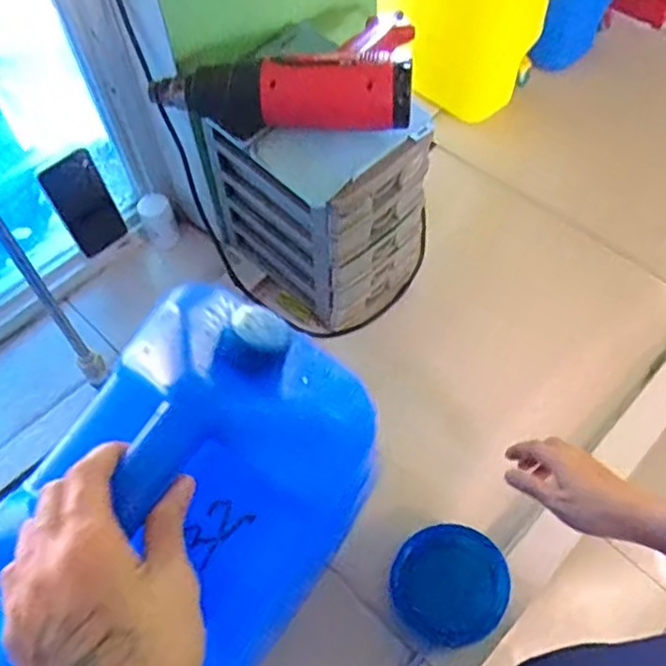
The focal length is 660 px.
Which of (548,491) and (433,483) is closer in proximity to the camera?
(548,491)

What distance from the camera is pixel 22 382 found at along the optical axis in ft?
2.897

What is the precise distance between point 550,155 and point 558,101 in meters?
0.102

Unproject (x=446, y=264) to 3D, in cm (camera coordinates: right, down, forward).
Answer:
(16.1, -9.8, 94.3)

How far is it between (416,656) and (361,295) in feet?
1.379

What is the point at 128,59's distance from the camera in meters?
0.772

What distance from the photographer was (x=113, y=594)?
11.20 inches

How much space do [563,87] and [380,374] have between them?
0.634 meters

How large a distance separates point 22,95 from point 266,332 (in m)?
0.746

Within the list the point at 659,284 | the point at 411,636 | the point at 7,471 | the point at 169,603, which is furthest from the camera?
the point at 659,284

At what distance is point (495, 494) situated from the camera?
0.838m

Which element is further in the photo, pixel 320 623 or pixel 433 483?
pixel 433 483

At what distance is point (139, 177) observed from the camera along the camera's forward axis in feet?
3.084

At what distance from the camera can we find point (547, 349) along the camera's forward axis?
90.8 centimetres

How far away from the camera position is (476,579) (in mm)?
707

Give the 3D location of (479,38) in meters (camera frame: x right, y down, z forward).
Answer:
(0.225, -0.450, 1.010)

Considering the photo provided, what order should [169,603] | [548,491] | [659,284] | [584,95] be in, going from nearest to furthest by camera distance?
[169,603] → [548,491] → [659,284] → [584,95]

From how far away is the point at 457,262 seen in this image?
944 mm

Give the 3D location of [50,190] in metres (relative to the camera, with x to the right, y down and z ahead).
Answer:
(-0.362, -0.182, 0.845)

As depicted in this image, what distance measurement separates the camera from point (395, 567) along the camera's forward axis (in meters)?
0.720

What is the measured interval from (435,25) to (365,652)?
2.849 feet

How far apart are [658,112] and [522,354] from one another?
0.693 m

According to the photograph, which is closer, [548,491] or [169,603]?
[169,603]
